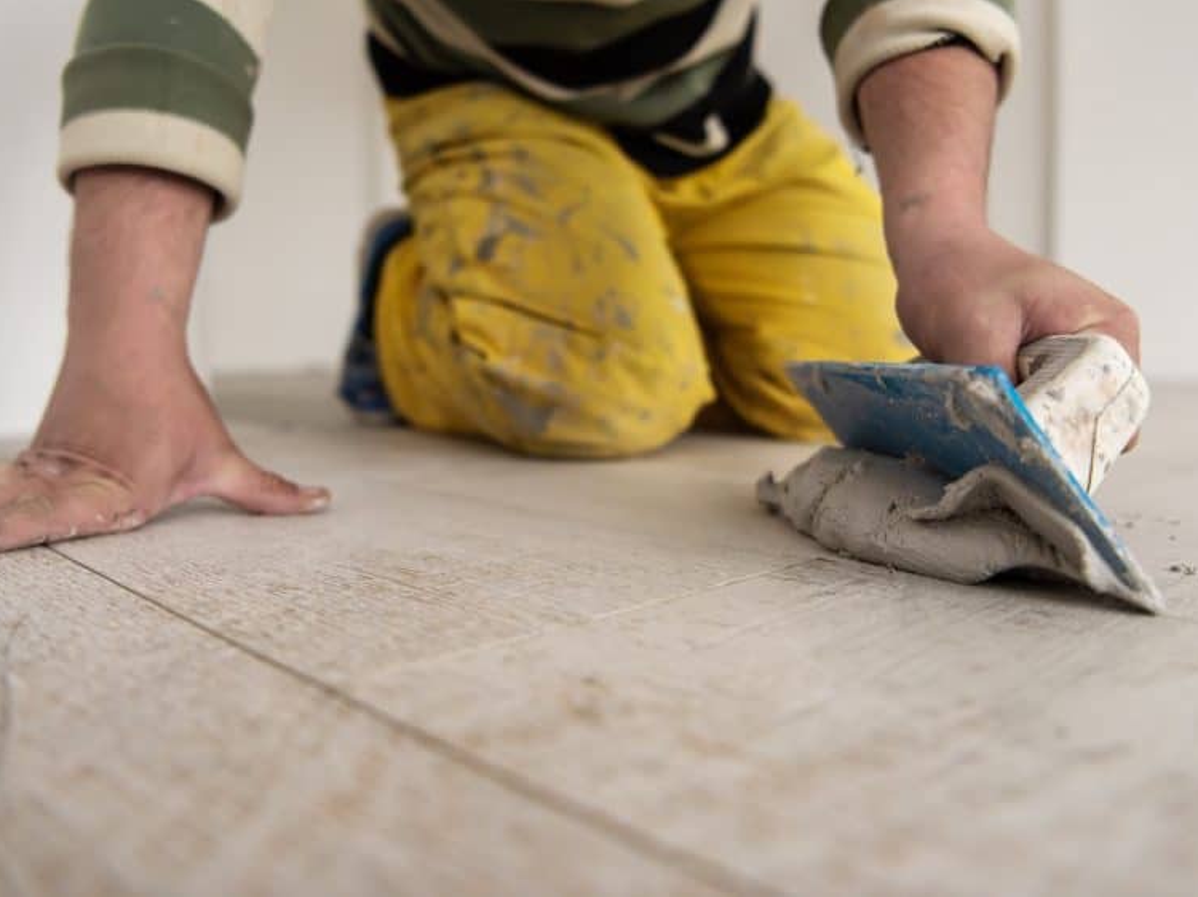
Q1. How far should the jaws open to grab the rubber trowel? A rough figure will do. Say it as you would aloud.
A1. Ten centimetres

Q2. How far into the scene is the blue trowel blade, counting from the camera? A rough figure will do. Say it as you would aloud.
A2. Fifty-three centimetres

